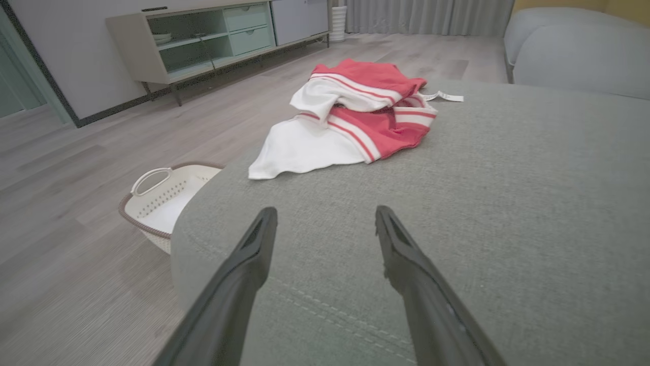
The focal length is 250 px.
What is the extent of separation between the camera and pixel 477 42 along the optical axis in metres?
2.576

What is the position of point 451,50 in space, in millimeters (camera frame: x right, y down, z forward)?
(1203, -1377, 2324)

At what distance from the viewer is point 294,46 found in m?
2.817

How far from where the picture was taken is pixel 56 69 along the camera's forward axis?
1.233 m

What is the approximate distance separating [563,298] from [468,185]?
9.6cm

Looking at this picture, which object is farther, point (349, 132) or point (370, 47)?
point (370, 47)

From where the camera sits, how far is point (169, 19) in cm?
147.9

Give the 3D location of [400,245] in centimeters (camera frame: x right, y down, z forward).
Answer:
(2.5, 1.7, 8.1)

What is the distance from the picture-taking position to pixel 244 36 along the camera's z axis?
1.789 meters

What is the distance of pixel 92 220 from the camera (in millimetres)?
775

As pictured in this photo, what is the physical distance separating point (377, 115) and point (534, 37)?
136.9 cm

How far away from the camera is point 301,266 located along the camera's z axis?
177 mm

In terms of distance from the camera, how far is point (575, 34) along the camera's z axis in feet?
2.727

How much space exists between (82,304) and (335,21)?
328.4 cm

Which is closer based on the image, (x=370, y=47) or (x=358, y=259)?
(x=358, y=259)

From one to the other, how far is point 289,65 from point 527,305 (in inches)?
95.00

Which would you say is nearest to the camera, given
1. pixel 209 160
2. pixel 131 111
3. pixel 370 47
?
pixel 209 160

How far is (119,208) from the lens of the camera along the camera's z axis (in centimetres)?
55.6

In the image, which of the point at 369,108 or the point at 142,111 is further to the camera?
the point at 142,111

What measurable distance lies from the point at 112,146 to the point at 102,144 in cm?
9.7

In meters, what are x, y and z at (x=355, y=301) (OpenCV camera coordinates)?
(0.019, 0.067, 0.155)

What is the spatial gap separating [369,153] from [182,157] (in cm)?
104.8

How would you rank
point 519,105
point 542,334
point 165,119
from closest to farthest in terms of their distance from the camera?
point 542,334, point 519,105, point 165,119
